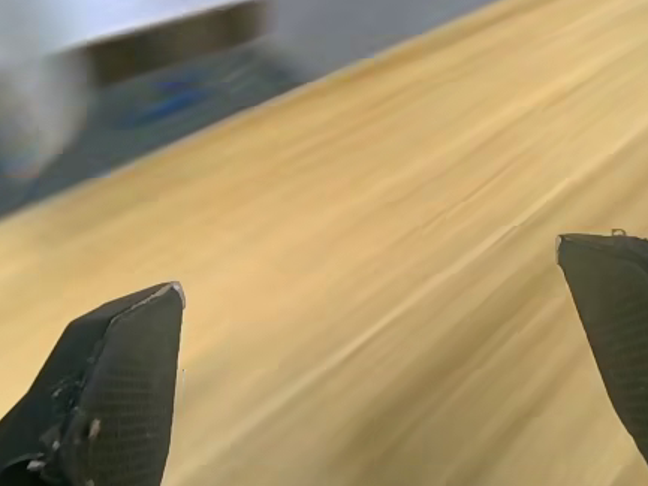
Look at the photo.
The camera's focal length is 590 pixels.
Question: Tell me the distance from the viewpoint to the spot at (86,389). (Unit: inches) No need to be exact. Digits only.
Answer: 3

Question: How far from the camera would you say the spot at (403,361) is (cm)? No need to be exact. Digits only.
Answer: 17

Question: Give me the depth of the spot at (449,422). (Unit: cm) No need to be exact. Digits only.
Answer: 16

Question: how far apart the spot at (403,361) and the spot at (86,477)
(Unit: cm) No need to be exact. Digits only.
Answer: 12

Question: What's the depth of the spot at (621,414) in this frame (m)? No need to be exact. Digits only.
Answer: 0.09

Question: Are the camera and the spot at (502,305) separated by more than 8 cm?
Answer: yes

